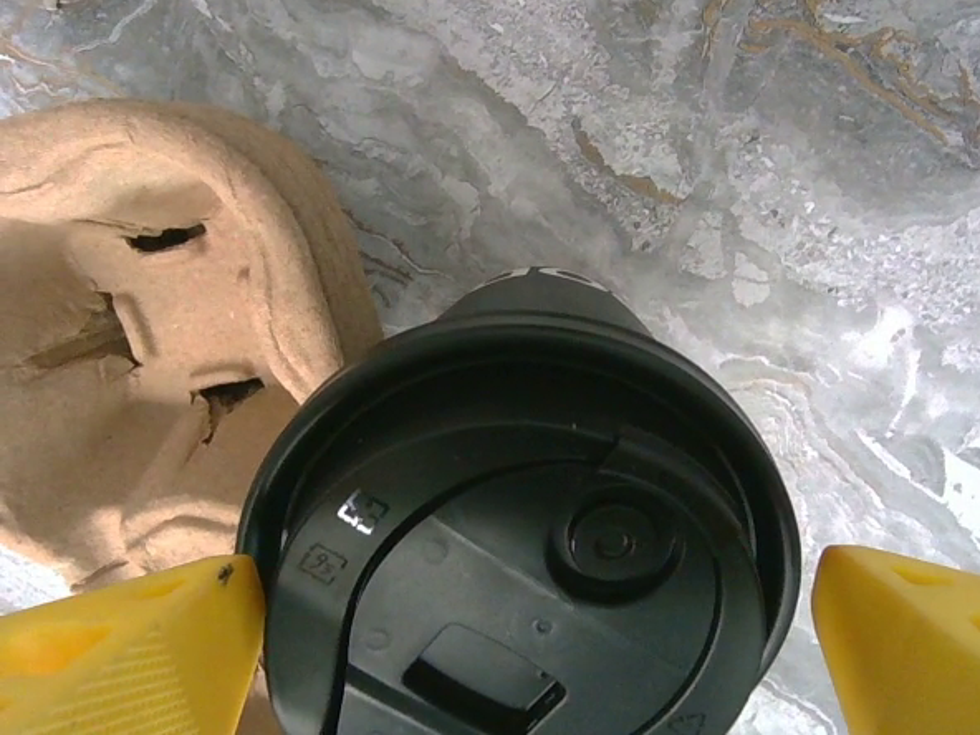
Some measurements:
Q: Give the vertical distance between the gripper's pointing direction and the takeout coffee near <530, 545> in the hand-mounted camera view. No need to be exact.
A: up by 1 cm
